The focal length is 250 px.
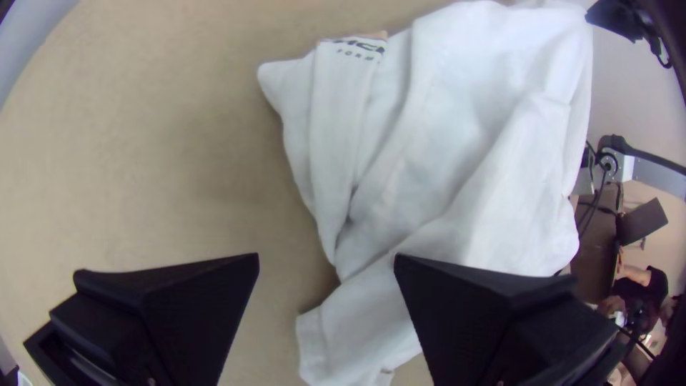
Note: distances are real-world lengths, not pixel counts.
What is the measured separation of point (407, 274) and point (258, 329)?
121mm

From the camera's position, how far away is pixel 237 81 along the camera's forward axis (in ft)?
0.514

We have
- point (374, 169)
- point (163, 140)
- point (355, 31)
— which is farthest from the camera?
point (355, 31)

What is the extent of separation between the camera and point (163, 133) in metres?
0.143

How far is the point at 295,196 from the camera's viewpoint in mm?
166

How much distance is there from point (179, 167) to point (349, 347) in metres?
0.155

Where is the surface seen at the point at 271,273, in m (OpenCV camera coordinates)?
(-0.037, 0.052, 0.160)

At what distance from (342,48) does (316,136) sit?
0.054 metres

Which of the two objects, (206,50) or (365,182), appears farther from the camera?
(206,50)

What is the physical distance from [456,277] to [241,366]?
0.567 ft

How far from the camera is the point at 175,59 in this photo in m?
0.144

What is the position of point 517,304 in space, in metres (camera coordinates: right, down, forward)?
(0.044, 0.025, 0.040)

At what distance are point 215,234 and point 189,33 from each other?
0.163 meters

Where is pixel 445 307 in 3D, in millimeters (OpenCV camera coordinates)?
(39, 36, 68)

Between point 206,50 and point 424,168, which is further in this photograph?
point 206,50

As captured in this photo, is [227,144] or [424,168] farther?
[227,144]

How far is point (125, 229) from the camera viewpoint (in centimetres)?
13.4

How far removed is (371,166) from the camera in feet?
0.363

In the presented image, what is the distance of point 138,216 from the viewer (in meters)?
0.137

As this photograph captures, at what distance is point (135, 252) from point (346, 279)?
14.8cm

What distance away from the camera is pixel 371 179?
11.0 centimetres

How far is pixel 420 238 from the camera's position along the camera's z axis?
10.7 centimetres

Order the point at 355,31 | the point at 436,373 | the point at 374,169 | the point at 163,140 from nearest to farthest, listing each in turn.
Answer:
the point at 436,373, the point at 374,169, the point at 163,140, the point at 355,31
